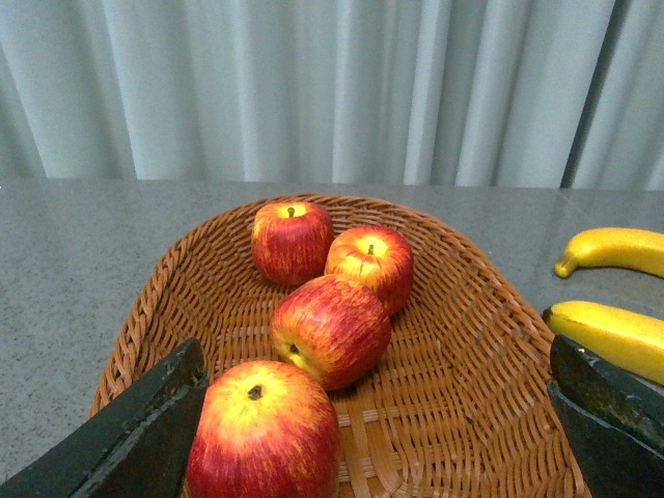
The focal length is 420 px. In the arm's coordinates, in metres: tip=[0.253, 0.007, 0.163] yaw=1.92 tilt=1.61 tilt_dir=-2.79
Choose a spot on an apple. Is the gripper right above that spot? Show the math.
Apple: pixel (330, 327)
Going straight down, the gripper lands: below the image
Error right in the image ≈ -0.007 m
Error up in the image ≈ 0.107 m
Image right, in the arm's axes = (cos(yaw), sin(yaw)) = (cos(1.92), sin(1.92)) = (-0.342, 0.940)
Image up, in the arm's axes = (-sin(yaw), cos(yaw)) = (-0.940, -0.342)
Move = error right × image right + error up × image up = -0.007 × (-0.342, 0.940) + 0.107 × (-0.940, -0.342) = (-0.098, -0.043) m
Target = tip + move = (0.253, 0.007) + (-0.098, -0.043) = (0.155, -0.036) m
Distance to move = √((-0.098)² + (-0.043)²) = 0.107 m
Lined up (within 0.02 m)? 0.107 ≥ 0.02, so no
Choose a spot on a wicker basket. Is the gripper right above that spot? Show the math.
Wicker basket: pixel (450, 417)
Going straight down, the gripper lands: below the image
Error right in the image ≈ 0.067 m
Error up in the image ≈ 0.095 m
Image right, in the arm's axes = (cos(yaw), sin(yaw)) = (cos(1.92), sin(1.92)) = (-0.342, 0.940)
Image up, in the arm's axes = (-sin(yaw), cos(yaw)) = (-0.940, -0.342)
Move = error right × image right + error up × image up = 0.067 × (-0.342, 0.940) + 0.095 × (-0.940, -0.342) = (-0.112, 0.030) m
Target = tip + move = (0.253, 0.007) + (-0.112, 0.030) = (0.141, 0.037) m
Distance to move = √((-0.112)² + 0.030²) = 0.116 m
Lined up (within 0.02 m)? 0.116 ≥ 0.02, so no
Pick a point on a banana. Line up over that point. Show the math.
Banana: pixel (607, 246)
Going straight down, the gripper lands: below the image
Error right in the image ≈ 0.273 m
Error up in the image ≈ 0.288 m
Image right, in the arm's axes = (cos(yaw), sin(yaw)) = (cos(1.92), sin(1.92)) = (-0.342, 0.940)
Image up, in the arm's axes = (-sin(yaw), cos(yaw)) = (-0.940, -0.342)
Move = error right × image right + error up × image up = 0.273 × (-0.342, 0.940) + 0.288 × (-0.940, -0.342) = (-0.364, 0.158) m
Target = tip + move = (0.253, 0.007) + (-0.364, 0.158) = (-0.111, 0.165) m
Distance to move = √((-0.364)² + 0.158²) = 0.397 m
Lined up to begin with (within 0.02 m)? 0.397 ≥ 0.02, so no
